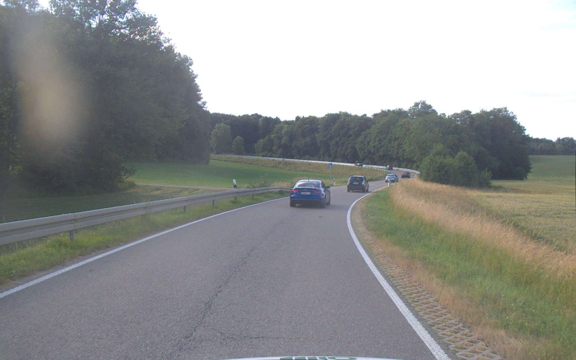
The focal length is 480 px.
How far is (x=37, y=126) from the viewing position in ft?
128

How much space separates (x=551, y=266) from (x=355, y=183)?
1586 inches

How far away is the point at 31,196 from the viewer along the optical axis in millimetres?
39960

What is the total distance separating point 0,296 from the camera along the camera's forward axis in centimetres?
583

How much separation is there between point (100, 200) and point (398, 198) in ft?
87.2

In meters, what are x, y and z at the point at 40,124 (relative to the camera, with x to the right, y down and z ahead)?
(-20.72, -4.13, 39.85)

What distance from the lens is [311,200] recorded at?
23306mm

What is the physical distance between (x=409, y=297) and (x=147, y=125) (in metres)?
41.2

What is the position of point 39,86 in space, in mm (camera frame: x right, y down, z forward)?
(-22921, -7784, 43879)

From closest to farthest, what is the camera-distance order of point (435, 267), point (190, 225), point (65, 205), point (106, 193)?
point (435, 267) → point (190, 225) → point (65, 205) → point (106, 193)

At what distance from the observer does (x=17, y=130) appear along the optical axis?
1618 inches

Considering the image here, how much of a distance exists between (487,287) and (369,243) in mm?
5367

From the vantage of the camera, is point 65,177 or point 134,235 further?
point 65,177

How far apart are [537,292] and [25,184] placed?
143 feet

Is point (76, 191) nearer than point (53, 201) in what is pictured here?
No

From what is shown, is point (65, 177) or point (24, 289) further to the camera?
point (65, 177)

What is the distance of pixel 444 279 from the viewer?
7.35 meters

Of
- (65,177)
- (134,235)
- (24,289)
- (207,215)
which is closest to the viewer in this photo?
(24,289)

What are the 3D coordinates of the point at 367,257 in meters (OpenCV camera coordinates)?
(1.48, 1.53, 9.63)

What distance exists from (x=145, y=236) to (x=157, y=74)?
122 ft

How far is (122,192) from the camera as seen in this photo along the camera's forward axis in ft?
154

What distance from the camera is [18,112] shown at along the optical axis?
41.1 meters

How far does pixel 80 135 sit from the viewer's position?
4302cm
